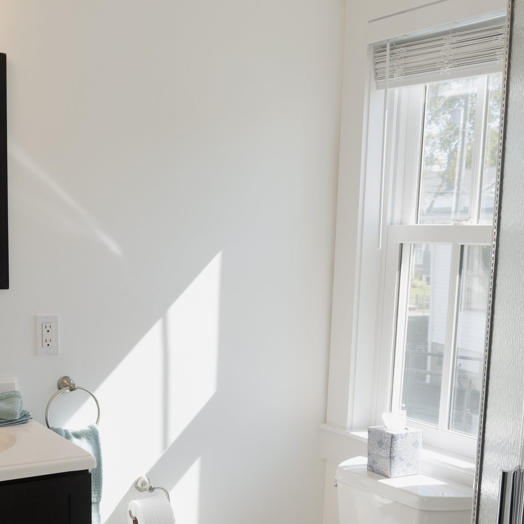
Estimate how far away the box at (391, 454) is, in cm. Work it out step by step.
Edge pixels: (367, 451), (420, 451)
Physical size ~ 16.0 cm
Apparent size = 420 - 367 = 53 px
Focal length ~ 830 px
Distance = focal length * physical size / apparent size = 830 * 16.0 / 53 = 250.6 cm
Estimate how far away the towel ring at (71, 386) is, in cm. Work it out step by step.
Edge pixels: (45, 409), (100, 409)
Physical size ~ 15.9 cm
Apparent size = 100 - 45 = 55 px
Distance = focal length * physical size / apparent size = 830 * 15.9 / 55 = 239.9 cm
